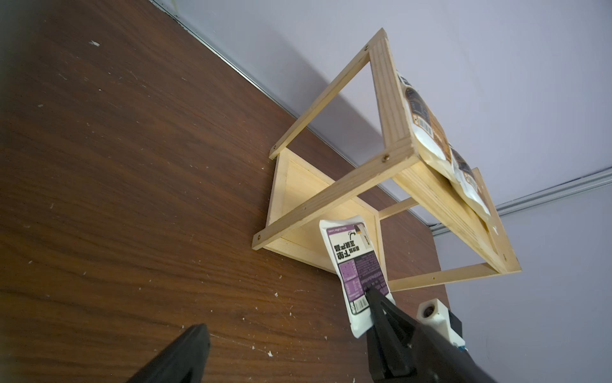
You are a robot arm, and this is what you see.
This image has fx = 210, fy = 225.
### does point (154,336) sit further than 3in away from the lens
Yes.

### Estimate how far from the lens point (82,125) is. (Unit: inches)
Roughly 8.9in.

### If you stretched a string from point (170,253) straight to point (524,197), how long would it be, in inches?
Roughly 37.0in.

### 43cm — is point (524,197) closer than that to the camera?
No.

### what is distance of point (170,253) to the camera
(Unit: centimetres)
Roughly 23.4cm.

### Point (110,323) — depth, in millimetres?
Roughly 186mm.

